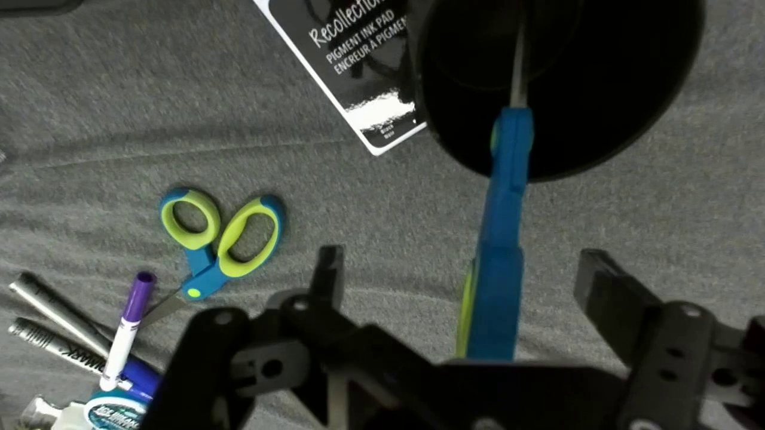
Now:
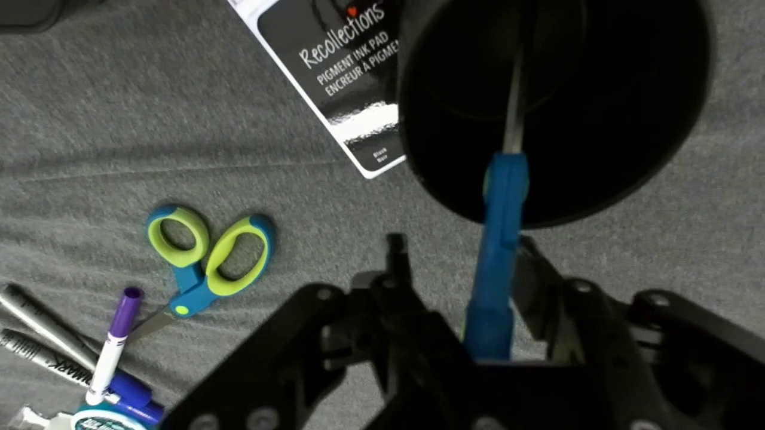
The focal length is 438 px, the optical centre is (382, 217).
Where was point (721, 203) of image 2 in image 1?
[712, 172]
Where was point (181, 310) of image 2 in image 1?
[193, 293]
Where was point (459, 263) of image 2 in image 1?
[463, 238]
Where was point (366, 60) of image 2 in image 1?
[373, 37]
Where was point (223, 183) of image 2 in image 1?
[234, 164]
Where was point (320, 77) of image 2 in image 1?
[329, 56]
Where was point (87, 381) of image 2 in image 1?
[100, 368]
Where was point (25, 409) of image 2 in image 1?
[37, 400]
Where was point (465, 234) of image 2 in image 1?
[469, 209]
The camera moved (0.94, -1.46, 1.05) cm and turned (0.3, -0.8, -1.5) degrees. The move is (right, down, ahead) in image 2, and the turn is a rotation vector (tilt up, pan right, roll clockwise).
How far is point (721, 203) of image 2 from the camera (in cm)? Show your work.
In image 1: (712, 172)
Lens distortion: small
Corrected for the turn = (712, 172) rotated by (-0.3, 0.8, 1.5) degrees = (723, 183)
Parallax in y = 183 − 203 = -20 px
Pixels from centre = 183 − 217 = -34 px
Depth = (focal length × move down − pixels from centre × move ahead) / parallax = (438 × (-1.46) − (-34) × 1.05) / (-20) = (-639.48 − (-35.7)) / (-20) = -603.78 / (-20) = 30.2 cm
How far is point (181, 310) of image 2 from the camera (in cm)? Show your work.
In image 1: (193, 293)
Lens distortion: small
Corrected for the turn = (193, 293) rotated by (-0.3, 0.8, 1.5) degrees = (198, 290)
Parallax in y = 290 − 310 = -20 px
Pixels from centre = 290 − 217 = 73 px
Depth = (focal length × move down − pixels from centre × move ahead) / parallax = (438 × (-1.46) − 73 × 1.05) / (-20) = (-639.48 − 76.65) / (-20) = -716.13 / (-20) = 35.8 cm
